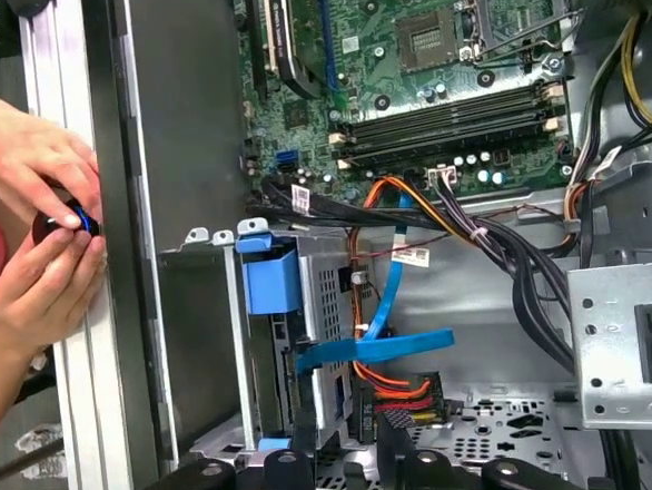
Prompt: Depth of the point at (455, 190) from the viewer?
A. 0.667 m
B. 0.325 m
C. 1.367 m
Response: B. 0.325 m

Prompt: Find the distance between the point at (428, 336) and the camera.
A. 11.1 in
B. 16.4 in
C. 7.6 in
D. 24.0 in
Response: C. 7.6 in

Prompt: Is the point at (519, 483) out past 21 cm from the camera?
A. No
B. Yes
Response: A. No

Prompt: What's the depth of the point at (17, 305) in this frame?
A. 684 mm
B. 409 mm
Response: B. 409 mm

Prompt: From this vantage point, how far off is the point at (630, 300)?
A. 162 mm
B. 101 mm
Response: A. 162 mm

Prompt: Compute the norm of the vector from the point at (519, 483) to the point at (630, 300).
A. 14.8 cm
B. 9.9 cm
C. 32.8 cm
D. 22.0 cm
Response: B. 9.9 cm

